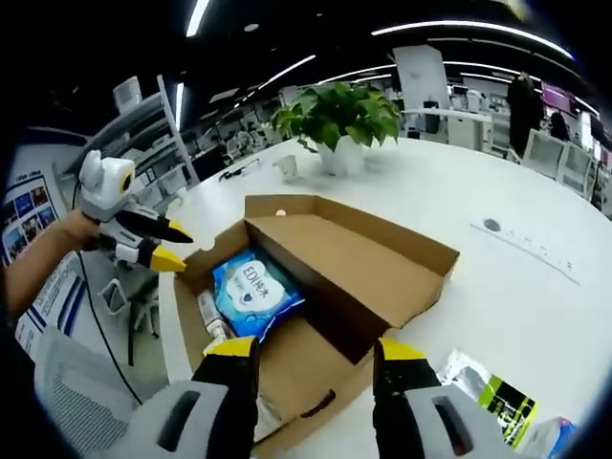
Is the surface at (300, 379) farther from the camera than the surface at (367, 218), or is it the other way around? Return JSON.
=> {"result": "surface at (367, 218)"}
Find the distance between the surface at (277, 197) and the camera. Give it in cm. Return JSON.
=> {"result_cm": 35.8}
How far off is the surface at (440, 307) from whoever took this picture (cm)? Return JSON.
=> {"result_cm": 21.1}
